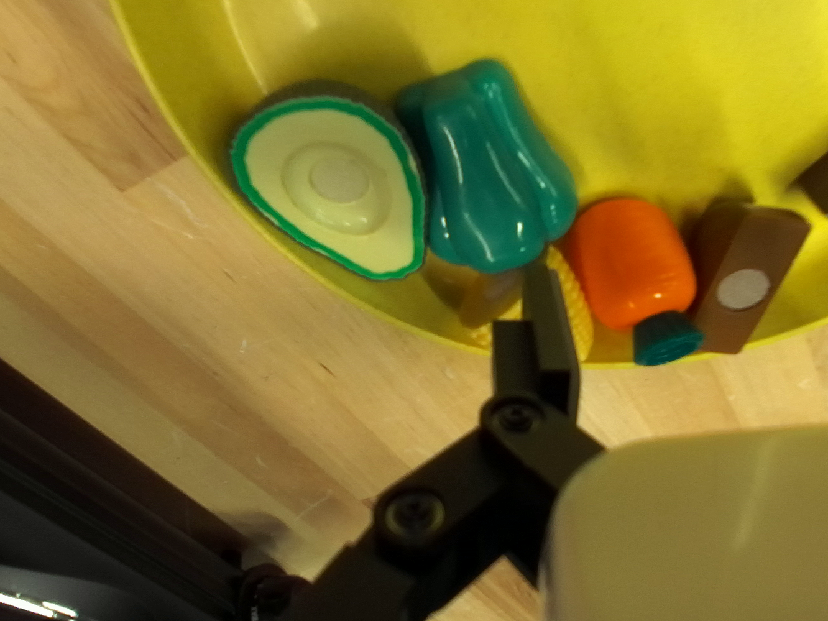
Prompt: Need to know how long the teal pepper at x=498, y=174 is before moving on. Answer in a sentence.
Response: Based on the photo, the length of the teal pepper at x=498, y=174 is estimated at 2.3in.

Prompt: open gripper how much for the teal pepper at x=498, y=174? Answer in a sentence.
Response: The width of the teal pepper at x=498, y=174 is 1.5in.

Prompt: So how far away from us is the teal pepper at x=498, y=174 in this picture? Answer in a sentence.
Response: The teal pepper at x=498, y=174 has a depth from the camera of 7.0in.

